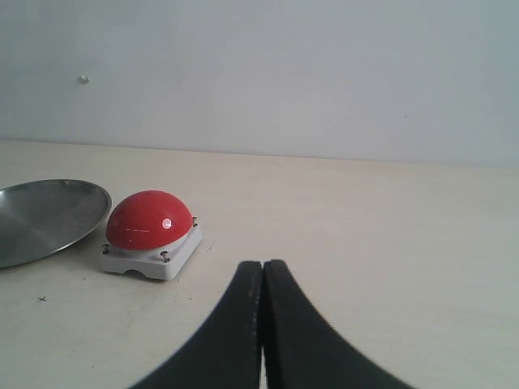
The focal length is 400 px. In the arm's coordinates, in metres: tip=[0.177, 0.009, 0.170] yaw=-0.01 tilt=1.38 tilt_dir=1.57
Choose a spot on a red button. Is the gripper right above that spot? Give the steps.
Red button: pixel (149, 220)
Going straight down, the gripper lands: below the picture
Error right in the picture ≈ -0.111 m
Error up in the picture ≈ 0.241 m
Picture right, in the arm's axes = (cos(yaw), sin(yaw)) = (cos(-0.01), sin(-0.01)) = (1.000, -0.010)
Picture up, in the arm's axes = (-sin(yaw), cos(yaw)) = (0.010, 1.000)
Move = error right * picture right + error up * picture up = -0.111 * (1.000, -0.010) + 0.241 * (0.010, 1.000) = (-0.109, 0.242) m
Goal = tip + move = (0.177, 0.009) + (-0.109, 0.242) = (0.068, 0.251) m
Length of the move = sqrt((-0.109)^2 + 0.242^2) = 0.265 m
Lined up (within 0.02 m)? 0.265 >= 0.02, so no
